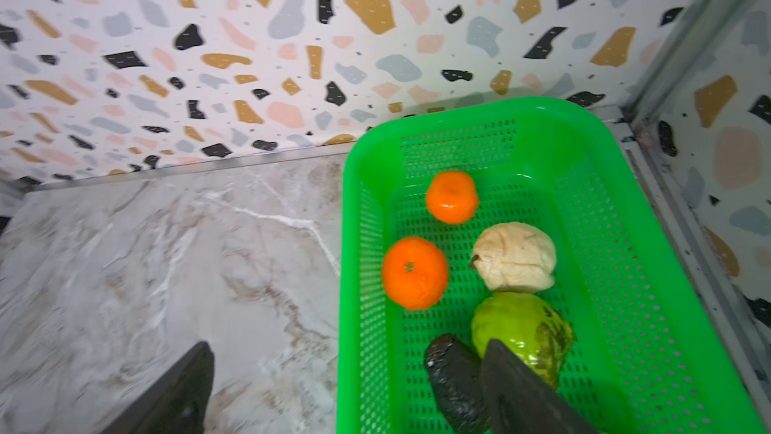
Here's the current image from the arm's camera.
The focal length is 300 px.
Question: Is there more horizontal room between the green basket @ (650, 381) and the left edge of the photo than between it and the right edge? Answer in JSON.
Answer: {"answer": "yes"}

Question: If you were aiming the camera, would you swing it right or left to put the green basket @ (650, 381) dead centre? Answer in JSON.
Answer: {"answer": "right"}

